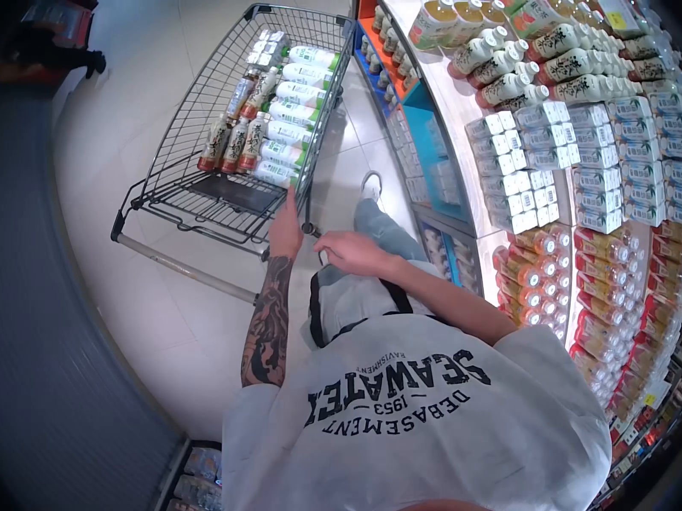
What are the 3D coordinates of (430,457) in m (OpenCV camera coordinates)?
(0.075, 0.169, 0.163)

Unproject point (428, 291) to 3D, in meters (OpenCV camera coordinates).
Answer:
(0.153, 0.063, 0.438)

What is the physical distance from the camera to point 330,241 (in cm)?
53.8

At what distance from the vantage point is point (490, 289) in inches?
29.65

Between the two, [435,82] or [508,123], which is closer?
[508,123]

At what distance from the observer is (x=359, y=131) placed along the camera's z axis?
1.408 metres

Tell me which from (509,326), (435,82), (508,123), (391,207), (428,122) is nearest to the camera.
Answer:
(509,326)

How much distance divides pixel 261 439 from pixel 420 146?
1105mm

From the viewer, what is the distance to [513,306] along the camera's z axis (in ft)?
2.211

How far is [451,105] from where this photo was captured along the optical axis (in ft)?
2.005

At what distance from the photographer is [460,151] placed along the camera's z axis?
25.28 inches

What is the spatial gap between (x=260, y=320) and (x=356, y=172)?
1220mm

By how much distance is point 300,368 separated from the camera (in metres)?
0.390

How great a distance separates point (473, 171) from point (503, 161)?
12.8cm

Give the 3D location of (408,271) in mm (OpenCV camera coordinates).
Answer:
(120, 28, 458)

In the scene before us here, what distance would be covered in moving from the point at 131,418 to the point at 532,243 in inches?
145.37

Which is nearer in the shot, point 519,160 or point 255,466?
point 255,466

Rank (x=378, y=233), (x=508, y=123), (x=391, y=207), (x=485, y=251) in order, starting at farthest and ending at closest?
(x=391, y=207) > (x=378, y=233) > (x=485, y=251) > (x=508, y=123)

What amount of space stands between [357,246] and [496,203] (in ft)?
1.397

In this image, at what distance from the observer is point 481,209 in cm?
68.3

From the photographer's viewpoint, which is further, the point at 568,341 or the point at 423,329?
the point at 568,341

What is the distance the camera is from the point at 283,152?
904mm

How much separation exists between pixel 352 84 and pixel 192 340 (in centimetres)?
203.3
